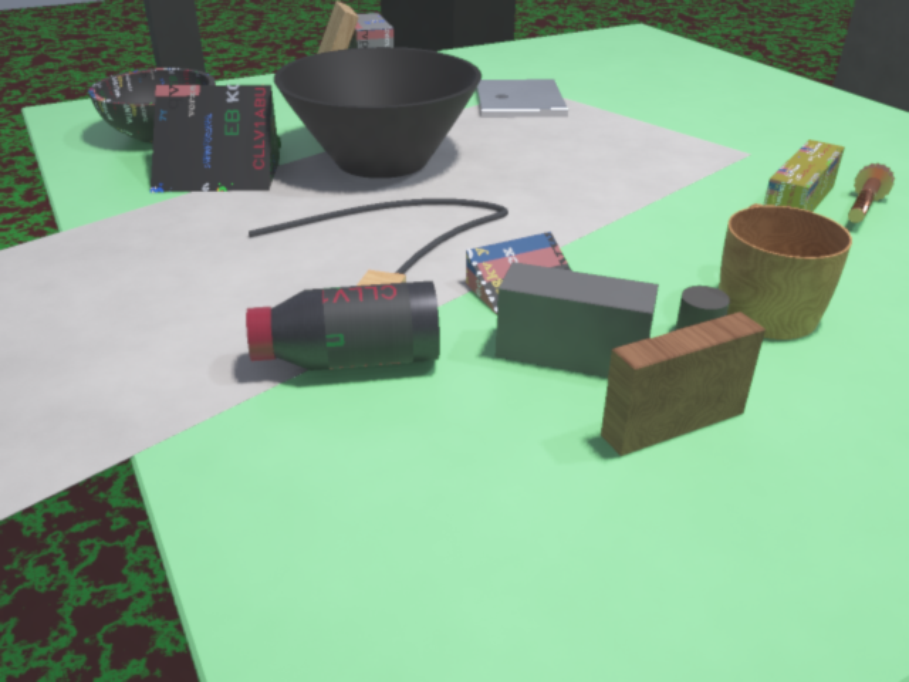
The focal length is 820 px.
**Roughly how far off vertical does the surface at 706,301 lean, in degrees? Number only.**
88

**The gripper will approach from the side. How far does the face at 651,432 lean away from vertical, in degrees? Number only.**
0

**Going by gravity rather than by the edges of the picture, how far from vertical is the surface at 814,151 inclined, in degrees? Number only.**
90

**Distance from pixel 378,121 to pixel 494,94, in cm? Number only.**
27.1

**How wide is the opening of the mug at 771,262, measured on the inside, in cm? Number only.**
6.8

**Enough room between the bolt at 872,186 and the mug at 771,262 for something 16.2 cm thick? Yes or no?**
No

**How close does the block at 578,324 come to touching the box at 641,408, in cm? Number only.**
2.7

